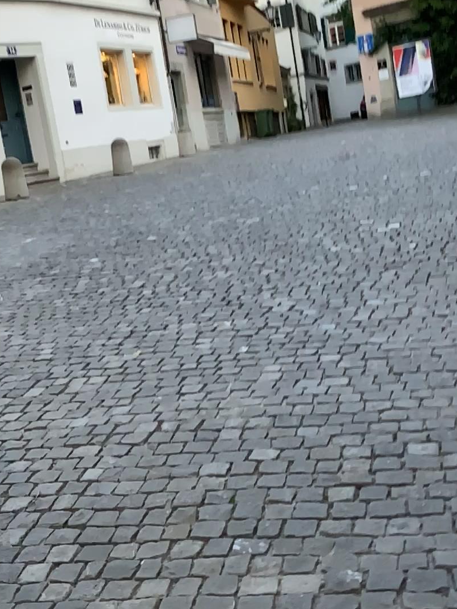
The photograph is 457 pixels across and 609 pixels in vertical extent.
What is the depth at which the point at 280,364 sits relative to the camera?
14.6 feet

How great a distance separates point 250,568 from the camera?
105 inches

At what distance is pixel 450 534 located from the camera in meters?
2.66

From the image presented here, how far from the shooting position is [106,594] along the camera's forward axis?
2659 millimetres

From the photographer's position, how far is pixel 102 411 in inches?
167

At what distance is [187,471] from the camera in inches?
135

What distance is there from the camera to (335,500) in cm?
300

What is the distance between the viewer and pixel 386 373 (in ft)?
13.4

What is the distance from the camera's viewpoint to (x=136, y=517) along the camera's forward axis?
3.11 metres
